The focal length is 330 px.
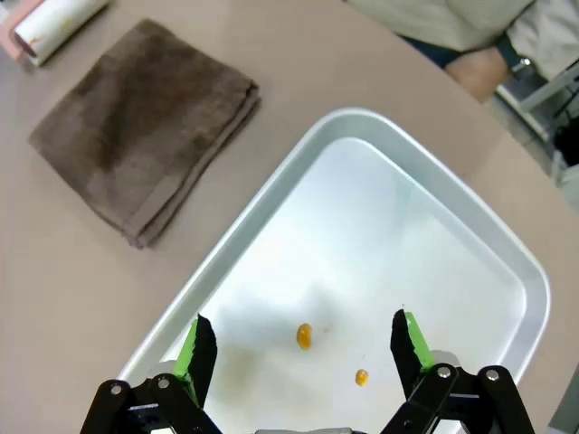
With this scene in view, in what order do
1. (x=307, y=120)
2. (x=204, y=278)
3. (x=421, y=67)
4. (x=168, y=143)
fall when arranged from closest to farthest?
(x=204, y=278), (x=168, y=143), (x=307, y=120), (x=421, y=67)

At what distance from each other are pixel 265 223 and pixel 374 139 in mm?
117

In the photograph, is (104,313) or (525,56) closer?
(104,313)

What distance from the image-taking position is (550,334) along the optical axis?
27.6 centimetres

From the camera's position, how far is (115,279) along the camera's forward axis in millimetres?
232

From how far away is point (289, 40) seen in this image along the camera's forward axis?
0.291m

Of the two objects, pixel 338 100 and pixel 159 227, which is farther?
pixel 338 100

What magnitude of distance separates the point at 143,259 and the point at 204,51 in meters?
0.196

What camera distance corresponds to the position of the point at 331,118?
0.250 meters

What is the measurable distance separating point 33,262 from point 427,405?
0.297m

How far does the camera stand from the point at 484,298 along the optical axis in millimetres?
270

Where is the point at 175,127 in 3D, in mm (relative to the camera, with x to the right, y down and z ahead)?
(-91, -76, 245)

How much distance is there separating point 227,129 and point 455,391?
0.229m

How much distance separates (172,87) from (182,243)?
13.3cm

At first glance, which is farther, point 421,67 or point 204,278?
point 421,67

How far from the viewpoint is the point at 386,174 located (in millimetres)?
275

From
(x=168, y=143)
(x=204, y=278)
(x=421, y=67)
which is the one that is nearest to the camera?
(x=204, y=278)

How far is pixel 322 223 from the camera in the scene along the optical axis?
0.850 ft

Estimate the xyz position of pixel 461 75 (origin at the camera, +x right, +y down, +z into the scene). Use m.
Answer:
(0.237, -0.203, 0.380)

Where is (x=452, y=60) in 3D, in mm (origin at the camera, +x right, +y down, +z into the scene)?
(228, -228, 384)

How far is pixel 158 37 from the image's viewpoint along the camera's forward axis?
0.259 meters

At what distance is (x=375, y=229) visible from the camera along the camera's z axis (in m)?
0.265

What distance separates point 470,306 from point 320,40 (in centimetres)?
29.5
